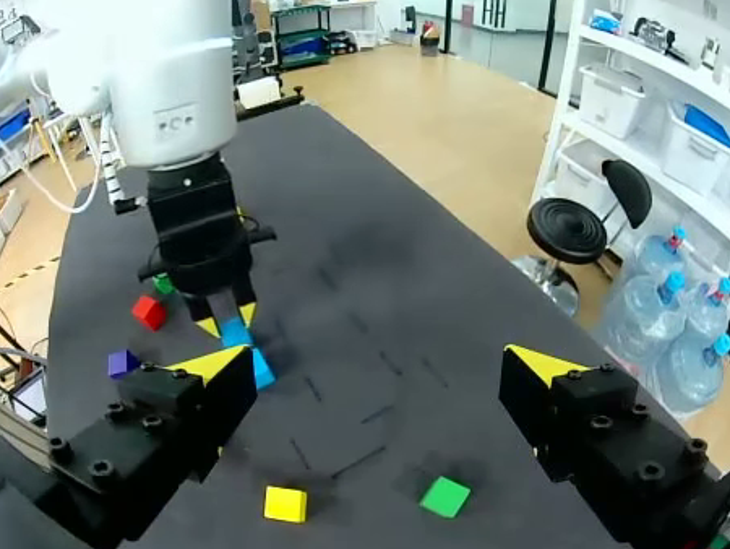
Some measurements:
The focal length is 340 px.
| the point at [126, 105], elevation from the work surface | 11.3 inches |
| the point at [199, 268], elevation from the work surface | 7.0 inches |
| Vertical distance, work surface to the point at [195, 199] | 8.1 inches |
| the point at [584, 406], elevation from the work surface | 10.6 inches |
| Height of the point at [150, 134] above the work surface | 10.4 inches |
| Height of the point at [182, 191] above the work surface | 8.4 inches |
